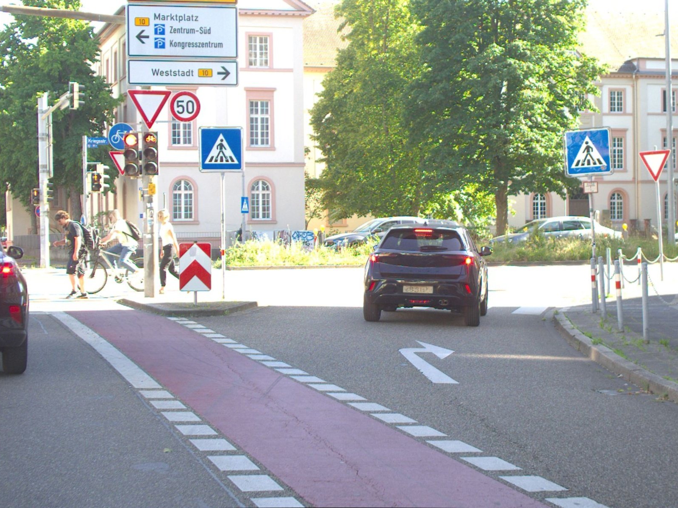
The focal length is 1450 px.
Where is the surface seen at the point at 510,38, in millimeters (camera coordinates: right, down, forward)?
(8288, -10373, 70195)

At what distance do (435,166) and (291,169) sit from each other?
9.56 metres

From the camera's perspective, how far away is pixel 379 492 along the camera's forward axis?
833 cm

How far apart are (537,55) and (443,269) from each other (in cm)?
4776

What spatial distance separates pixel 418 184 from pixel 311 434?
216 feet

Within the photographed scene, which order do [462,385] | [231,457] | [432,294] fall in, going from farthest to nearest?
[432,294] → [462,385] → [231,457]

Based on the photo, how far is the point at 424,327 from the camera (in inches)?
846

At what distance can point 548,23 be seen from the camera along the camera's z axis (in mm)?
70422

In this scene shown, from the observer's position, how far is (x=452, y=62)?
69017 mm

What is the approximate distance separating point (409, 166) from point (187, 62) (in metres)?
48.3

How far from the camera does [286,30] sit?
247 feet

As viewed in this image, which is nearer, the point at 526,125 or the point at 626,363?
the point at 626,363

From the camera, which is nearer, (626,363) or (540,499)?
(540,499)

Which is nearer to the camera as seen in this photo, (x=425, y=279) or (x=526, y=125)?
(x=425, y=279)

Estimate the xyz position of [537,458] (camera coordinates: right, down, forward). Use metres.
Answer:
(1.33, 1.36, 9.78)

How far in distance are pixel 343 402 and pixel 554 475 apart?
3.58 m

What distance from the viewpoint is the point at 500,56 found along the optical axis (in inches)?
2611

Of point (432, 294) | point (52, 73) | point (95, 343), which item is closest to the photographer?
point (95, 343)

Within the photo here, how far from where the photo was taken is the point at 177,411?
37.9 ft

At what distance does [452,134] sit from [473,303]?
46.9 m

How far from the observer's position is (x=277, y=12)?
74818mm

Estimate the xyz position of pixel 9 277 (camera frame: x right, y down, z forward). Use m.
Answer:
(-3.04, 0.21, 13.38)

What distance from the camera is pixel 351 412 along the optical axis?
11650 mm
